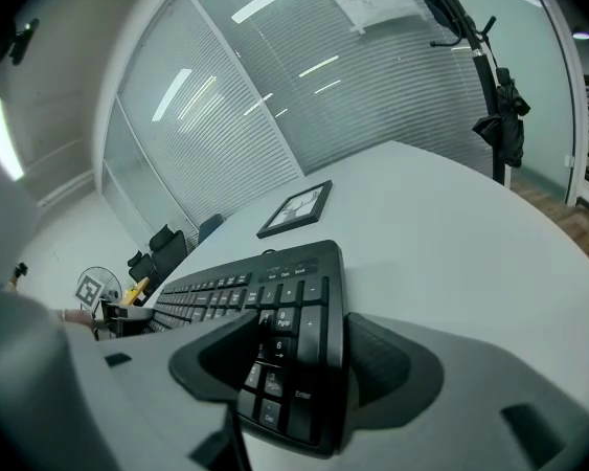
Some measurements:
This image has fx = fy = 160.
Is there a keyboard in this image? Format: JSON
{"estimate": true}
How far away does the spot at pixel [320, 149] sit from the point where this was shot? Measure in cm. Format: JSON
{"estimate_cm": 68.4}
